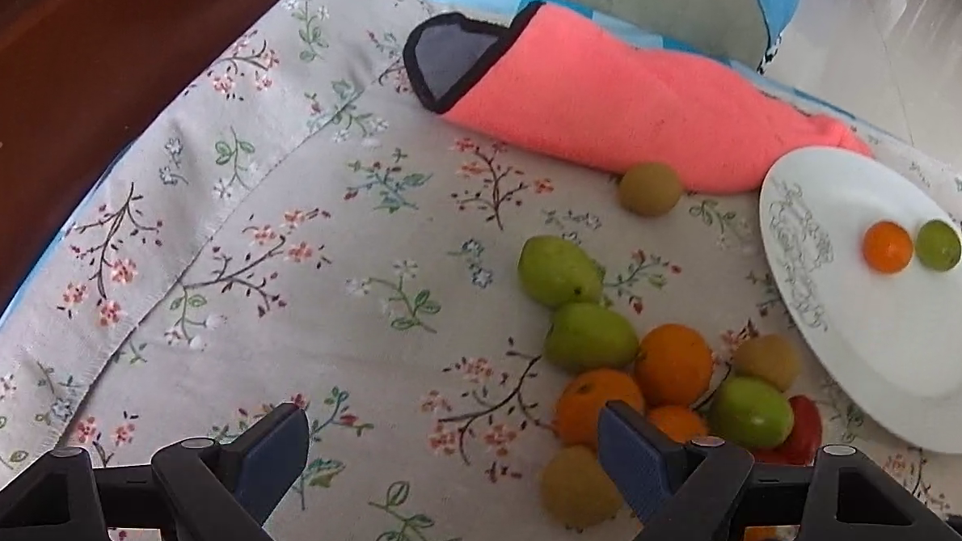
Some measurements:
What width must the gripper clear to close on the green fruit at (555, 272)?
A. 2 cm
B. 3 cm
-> B.
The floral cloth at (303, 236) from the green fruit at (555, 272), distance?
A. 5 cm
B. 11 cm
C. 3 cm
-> B.
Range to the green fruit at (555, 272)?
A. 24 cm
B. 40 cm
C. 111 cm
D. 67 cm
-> A.
